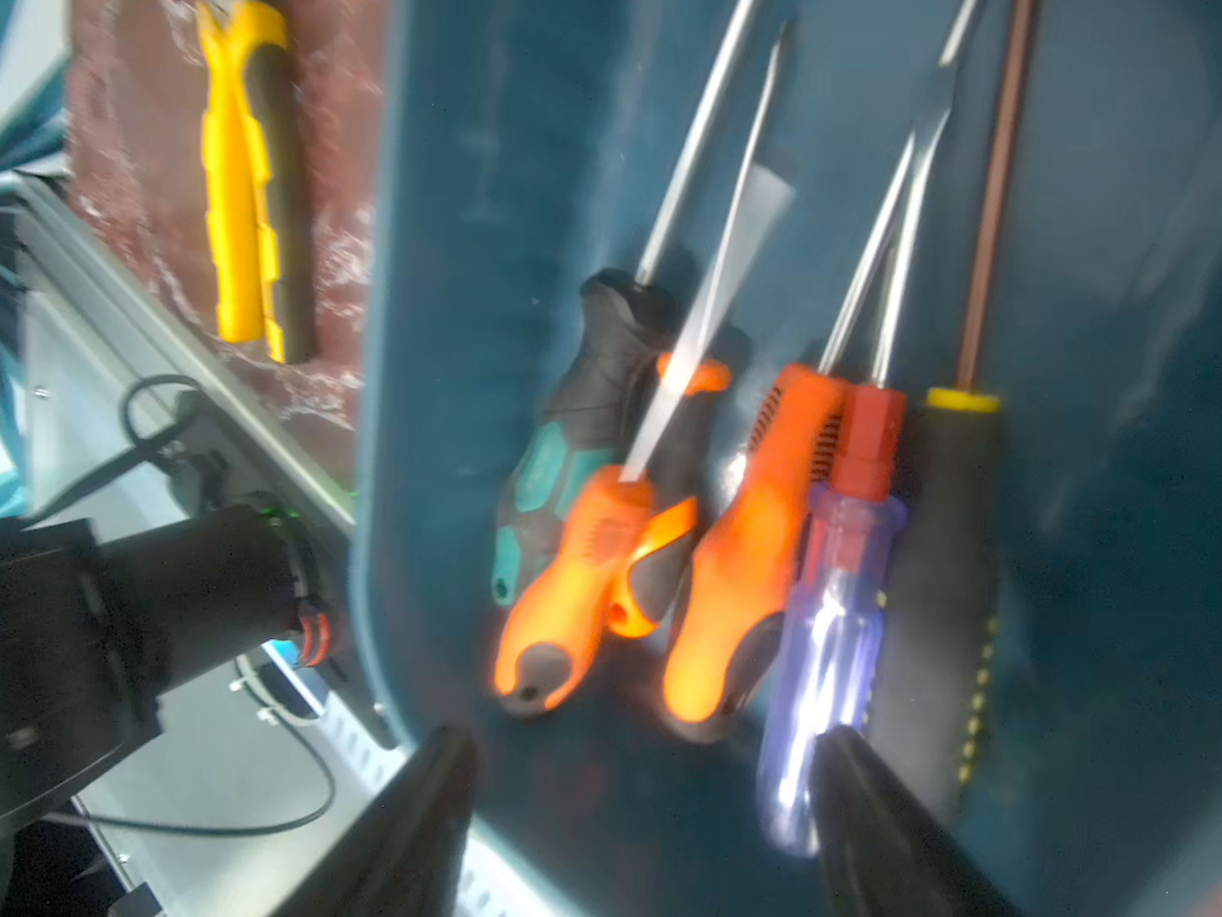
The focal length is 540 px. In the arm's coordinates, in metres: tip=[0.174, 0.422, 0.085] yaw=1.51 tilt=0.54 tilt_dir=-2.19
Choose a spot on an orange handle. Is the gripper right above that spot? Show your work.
Orange handle: at (552, 632)
Spot straight below the gripper: (728, 625)
Error right in the picture ≈ -0.045 m
Error up in the picture ≈ -0.007 m
Picture right, in the arm's axes = (cos(yaw), sin(yaw)) = (cos(1.51), sin(1.51)) = (0.061, 0.998)
Picture up, in the arm's axes = (-sin(yaw), cos(yaw)) = (-0.998, 0.061)
Move = error right * picture right + error up * picture up = -0.045 * (0.061, 0.998) + (-0.007) * (-0.998, 0.061) = (0.004, -0.045) m
New position = tip + move = (0.174, 0.422) + (0.004, -0.045) = (0.178, 0.377) m
Distance to move = sqrt(0.004^2 + (-0.045)^2) = 0.045 m
Lined up (within 0.02 m)? 0.045 >= 0.02, so no
